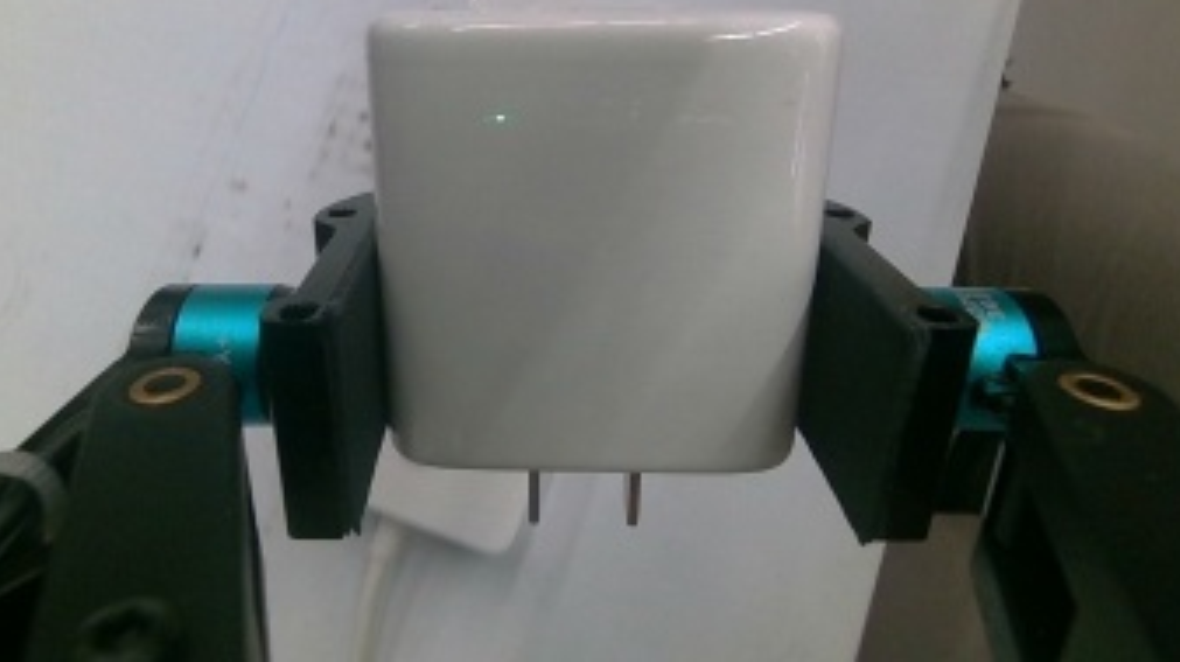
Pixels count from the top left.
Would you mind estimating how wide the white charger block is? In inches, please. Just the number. 1.9
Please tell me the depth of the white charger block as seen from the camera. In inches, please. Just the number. 3.2
